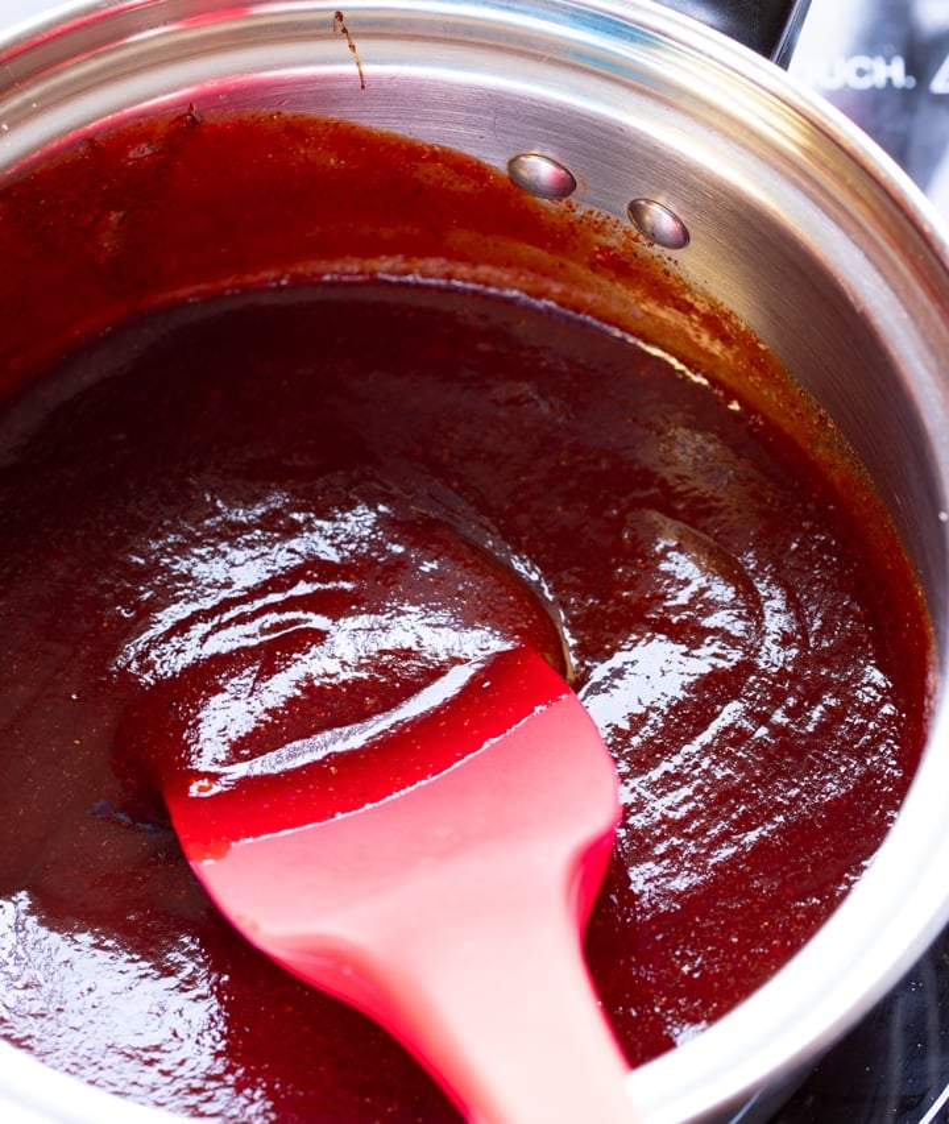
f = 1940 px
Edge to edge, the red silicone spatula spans 6cm.
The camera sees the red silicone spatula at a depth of 26cm.
